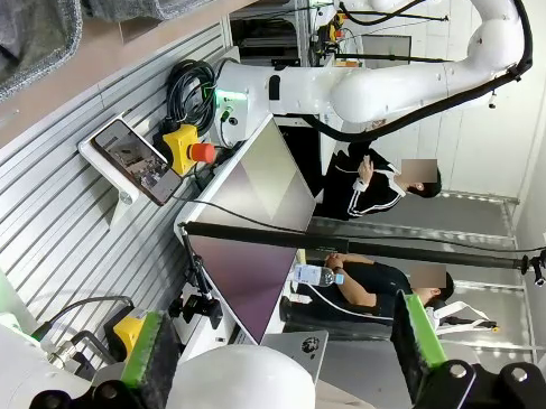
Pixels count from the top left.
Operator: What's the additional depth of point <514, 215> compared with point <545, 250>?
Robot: 3.082m
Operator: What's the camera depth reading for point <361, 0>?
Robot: 1.736m
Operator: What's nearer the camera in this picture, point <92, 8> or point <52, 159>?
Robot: Point <92, 8>
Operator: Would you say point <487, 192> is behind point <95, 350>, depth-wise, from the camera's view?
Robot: Yes
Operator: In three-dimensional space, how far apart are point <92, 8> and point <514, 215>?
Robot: 4.175m
